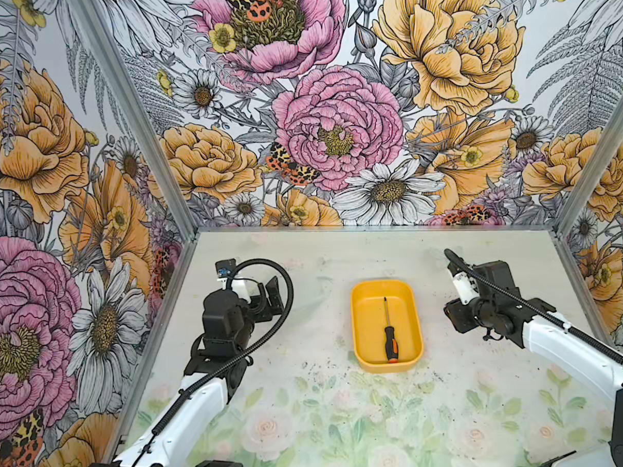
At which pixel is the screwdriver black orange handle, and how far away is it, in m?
(391, 352), 0.936 m
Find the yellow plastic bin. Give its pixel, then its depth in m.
(370, 316), 1.044 m
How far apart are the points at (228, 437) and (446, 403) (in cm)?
48.5
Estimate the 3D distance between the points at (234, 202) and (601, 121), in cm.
104.3
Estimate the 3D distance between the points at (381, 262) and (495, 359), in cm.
41.3
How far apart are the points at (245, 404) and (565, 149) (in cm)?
105.1
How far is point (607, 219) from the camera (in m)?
1.07
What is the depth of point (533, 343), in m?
0.61
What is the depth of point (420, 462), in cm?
81.0
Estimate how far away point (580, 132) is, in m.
1.03
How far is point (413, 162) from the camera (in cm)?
109.8
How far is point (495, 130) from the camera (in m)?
1.02
